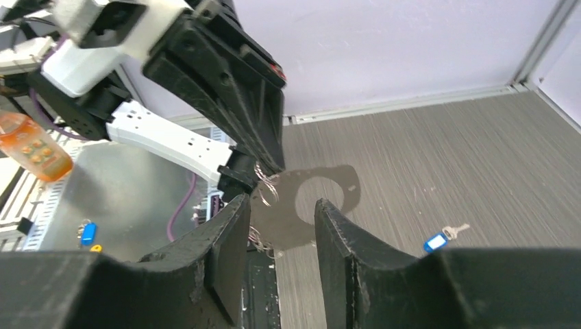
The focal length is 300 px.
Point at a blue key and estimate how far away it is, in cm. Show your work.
Location: (88, 238)
Opposite edges: (85, 245), (92, 222)
Size in the image = √((92 - 85)² + (245 - 222)²) = 24 px
Physical size ≈ 4.6 cm
Distance = focal length · physical size / size in the image = 300 · 4.6 / 24 = 57.5 cm
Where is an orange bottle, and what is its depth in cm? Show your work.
Location: (27, 144)
Opposite edges: (18, 163), (43, 129)
Size in the image = √((43 - 18)² + (163 - 129)²) = 42 px
Physical size ≈ 8.3 cm
Distance = focal length · physical size / size in the image = 300 · 8.3 / 42 = 59.3 cm
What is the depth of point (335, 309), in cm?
8.8
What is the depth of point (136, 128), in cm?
46.5
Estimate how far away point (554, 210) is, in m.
0.546
